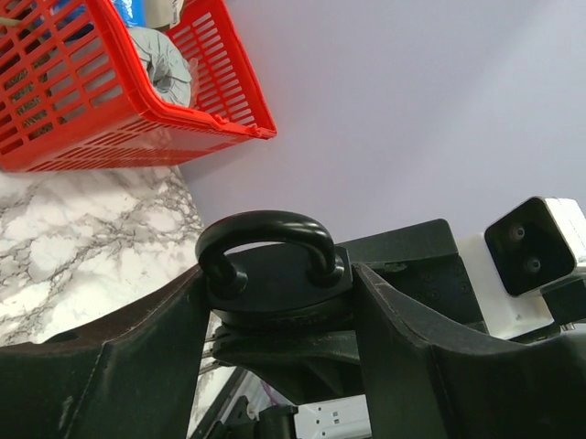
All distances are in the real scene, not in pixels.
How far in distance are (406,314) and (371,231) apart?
2.319ft

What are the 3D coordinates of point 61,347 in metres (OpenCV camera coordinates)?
(-0.042, 0.022, 0.063)

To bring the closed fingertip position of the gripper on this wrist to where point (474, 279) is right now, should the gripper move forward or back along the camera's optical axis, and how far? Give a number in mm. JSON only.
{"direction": "forward", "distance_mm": 45}

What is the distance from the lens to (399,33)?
0.706 m

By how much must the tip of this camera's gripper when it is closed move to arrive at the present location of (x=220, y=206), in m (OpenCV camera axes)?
(-0.173, -0.061, 0.705)

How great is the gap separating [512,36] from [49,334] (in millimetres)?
874

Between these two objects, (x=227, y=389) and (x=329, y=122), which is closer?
(x=227, y=389)

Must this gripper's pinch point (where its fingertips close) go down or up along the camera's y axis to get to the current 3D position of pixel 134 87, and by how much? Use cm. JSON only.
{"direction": "up", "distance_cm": 14.5}

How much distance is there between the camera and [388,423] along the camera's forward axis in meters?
0.084

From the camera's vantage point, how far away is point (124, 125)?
0.376 metres

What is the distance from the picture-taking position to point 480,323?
0.173 metres

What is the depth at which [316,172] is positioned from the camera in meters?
0.790

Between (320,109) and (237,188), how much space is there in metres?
0.260

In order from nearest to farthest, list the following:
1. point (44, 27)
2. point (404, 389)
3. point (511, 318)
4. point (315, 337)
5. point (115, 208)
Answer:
point (404, 389)
point (315, 337)
point (511, 318)
point (44, 27)
point (115, 208)

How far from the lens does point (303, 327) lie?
141mm

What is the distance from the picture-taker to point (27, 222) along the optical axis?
43.1 centimetres

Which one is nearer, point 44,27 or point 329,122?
point 44,27

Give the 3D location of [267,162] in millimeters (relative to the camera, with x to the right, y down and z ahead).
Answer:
(-63, -139, 811)

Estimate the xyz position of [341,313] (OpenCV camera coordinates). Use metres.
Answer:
(0.018, 0.034, 0.138)

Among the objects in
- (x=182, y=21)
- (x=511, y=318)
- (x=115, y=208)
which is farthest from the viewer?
(x=182, y=21)

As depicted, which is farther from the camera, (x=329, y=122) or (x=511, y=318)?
(x=329, y=122)

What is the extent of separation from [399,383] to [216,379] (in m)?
0.665

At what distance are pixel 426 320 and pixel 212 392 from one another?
644 mm

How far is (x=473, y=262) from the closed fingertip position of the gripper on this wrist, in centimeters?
11.6

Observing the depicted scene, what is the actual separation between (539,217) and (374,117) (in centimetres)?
61.2

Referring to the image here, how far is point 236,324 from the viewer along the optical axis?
139mm

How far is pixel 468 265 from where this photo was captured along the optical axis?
19.7 centimetres
